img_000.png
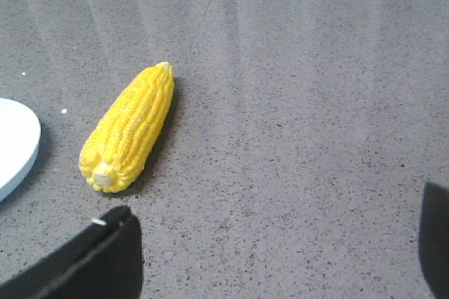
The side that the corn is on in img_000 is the left.
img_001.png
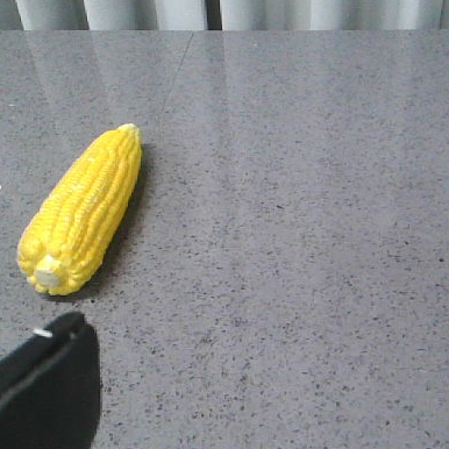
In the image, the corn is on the left.
